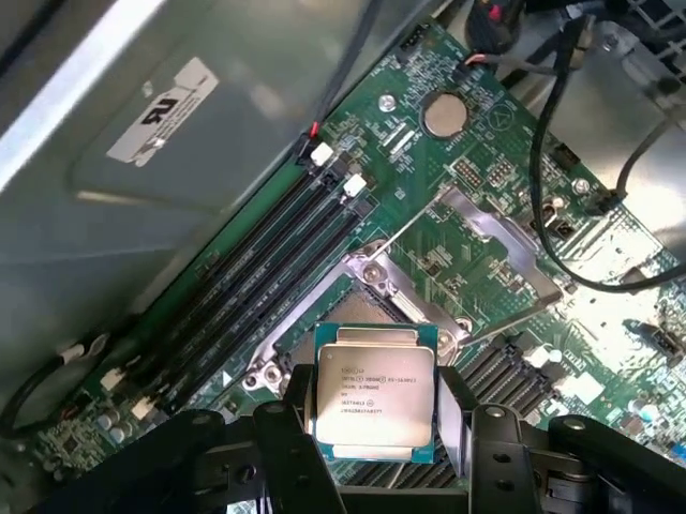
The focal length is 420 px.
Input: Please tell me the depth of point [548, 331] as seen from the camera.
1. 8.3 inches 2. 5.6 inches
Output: 1. 8.3 inches
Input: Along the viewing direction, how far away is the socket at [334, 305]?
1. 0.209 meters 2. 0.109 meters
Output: 1. 0.209 meters
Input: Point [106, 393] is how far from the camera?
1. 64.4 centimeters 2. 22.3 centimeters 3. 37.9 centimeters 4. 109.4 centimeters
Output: 2. 22.3 centimeters
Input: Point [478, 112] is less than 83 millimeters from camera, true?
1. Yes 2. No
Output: 2. No
